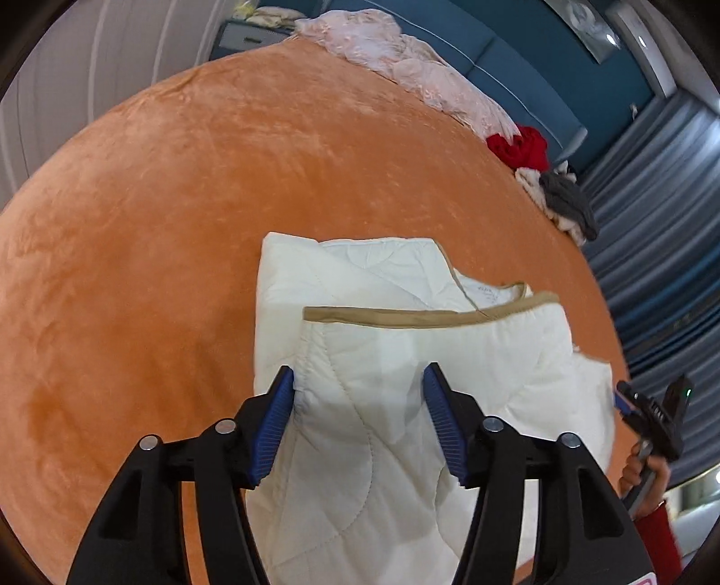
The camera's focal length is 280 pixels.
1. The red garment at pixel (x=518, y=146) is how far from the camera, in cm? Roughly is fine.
106 cm or so.
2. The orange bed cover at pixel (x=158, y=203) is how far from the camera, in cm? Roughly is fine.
18 cm or so.
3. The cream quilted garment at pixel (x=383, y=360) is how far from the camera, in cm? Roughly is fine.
14 cm or so.
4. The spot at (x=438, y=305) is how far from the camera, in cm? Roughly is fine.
26 cm or so.
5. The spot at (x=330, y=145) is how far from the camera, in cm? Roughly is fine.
35 cm or so.
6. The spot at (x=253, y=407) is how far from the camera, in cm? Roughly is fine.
9 cm or so.
